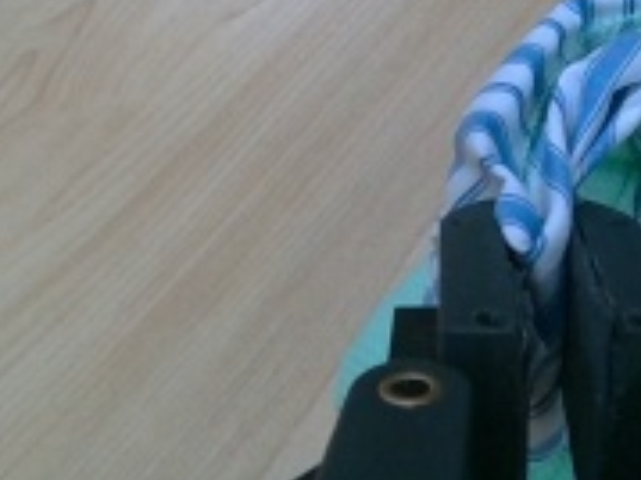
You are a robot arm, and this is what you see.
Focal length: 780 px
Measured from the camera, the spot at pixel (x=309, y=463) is 183 mm away.
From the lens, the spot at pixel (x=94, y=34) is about 263 mm away.
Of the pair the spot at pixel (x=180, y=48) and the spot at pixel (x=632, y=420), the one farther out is the spot at pixel (x=180, y=48).
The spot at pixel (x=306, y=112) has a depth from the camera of 225 mm.
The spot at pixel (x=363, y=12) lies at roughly 234 mm from the camera.
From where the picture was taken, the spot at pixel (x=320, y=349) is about 194 mm away.
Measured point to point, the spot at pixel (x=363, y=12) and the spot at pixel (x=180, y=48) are 58 mm apart.
